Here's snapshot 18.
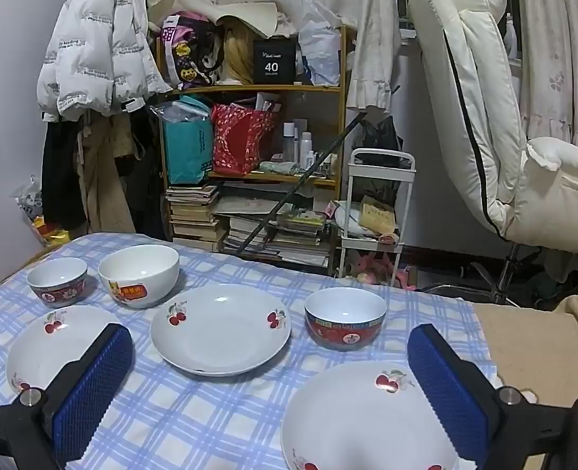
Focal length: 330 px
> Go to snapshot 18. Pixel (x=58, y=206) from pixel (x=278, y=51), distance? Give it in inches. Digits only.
40.1
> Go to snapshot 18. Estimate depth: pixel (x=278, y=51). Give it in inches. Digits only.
38.8
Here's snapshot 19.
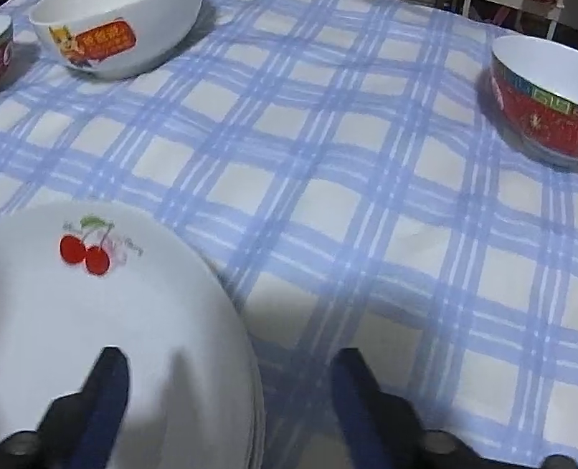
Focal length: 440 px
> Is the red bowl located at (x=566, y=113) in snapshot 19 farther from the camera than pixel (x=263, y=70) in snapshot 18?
no
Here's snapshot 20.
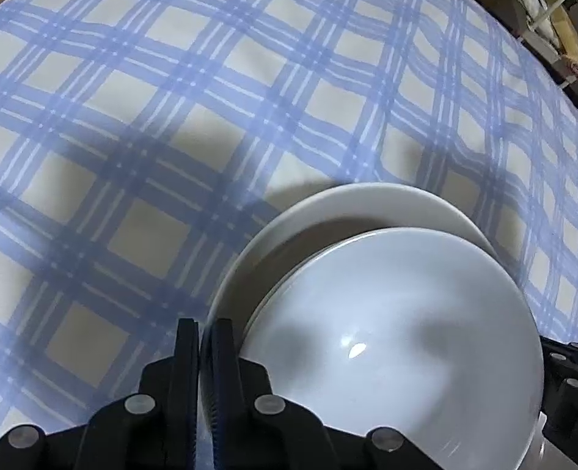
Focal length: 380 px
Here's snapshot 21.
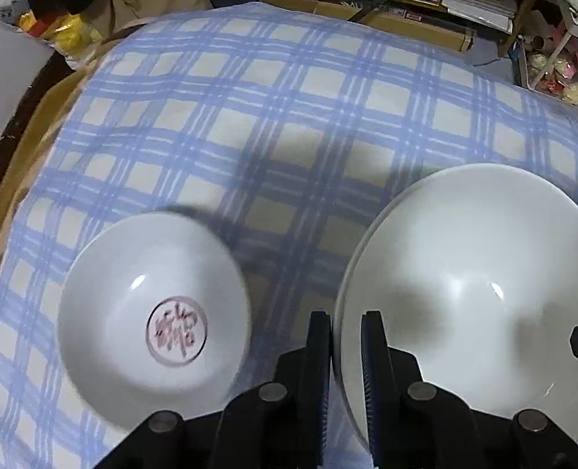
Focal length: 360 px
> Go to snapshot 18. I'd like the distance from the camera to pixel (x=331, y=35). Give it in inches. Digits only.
36.4
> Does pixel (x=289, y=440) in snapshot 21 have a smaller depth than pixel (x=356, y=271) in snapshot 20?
yes
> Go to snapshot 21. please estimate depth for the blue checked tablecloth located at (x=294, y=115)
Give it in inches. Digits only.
9.8
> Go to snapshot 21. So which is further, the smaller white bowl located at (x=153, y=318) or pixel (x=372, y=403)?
smaller white bowl located at (x=153, y=318)
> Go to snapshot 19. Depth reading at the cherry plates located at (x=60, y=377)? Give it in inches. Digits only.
6.9
